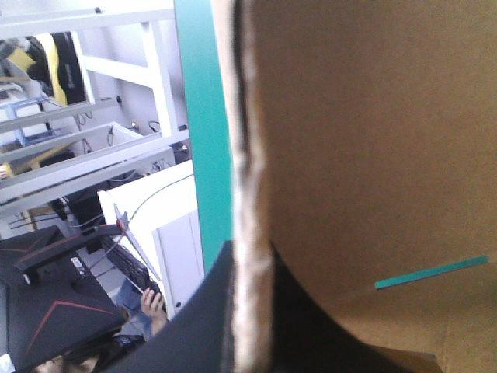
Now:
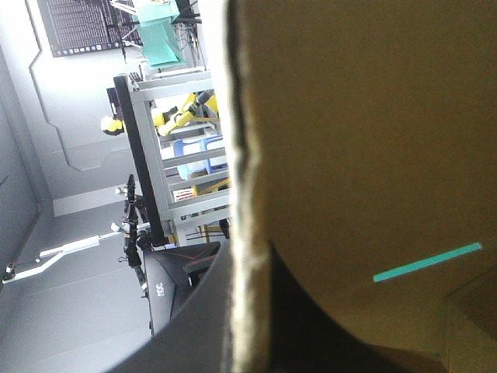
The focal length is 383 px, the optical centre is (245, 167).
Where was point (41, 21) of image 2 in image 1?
out of view
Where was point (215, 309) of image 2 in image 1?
on the gripper
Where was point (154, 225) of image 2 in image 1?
out of view
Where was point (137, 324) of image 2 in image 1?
out of view
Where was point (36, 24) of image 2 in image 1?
out of view
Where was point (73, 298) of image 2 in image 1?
out of view
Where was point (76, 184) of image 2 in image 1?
out of view
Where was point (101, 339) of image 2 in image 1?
out of view
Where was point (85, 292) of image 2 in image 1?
out of view
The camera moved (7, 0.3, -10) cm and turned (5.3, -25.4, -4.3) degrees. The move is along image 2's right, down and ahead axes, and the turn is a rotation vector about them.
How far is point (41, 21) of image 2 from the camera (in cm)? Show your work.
In image 1: out of view, so can't triangulate
Depth by eye ~ 390.6 cm
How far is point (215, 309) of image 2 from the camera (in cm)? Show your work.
In image 1: it moves with the camera, so can't triangulate
Depth by eye ~ 7.9 cm
